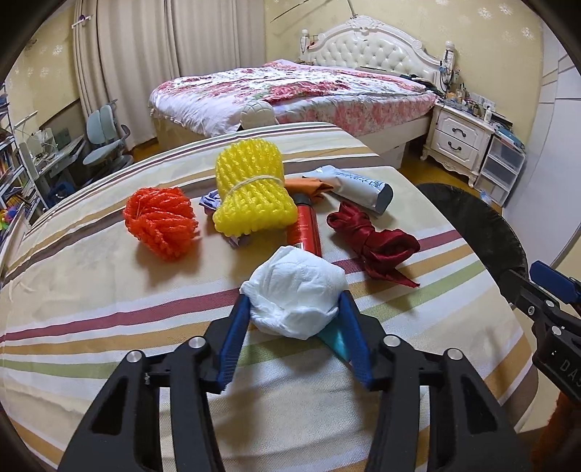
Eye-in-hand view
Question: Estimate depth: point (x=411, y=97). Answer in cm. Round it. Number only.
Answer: 103

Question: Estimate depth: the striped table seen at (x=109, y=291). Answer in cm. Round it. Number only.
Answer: 14

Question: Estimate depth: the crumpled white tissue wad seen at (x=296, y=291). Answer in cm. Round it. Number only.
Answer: 11

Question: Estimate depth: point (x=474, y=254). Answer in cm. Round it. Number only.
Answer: 16

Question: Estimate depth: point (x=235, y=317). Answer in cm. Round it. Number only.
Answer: 9

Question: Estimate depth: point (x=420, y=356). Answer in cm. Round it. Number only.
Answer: 7

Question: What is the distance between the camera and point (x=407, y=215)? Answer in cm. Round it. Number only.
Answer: 19

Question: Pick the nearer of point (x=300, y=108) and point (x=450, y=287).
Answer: point (x=450, y=287)

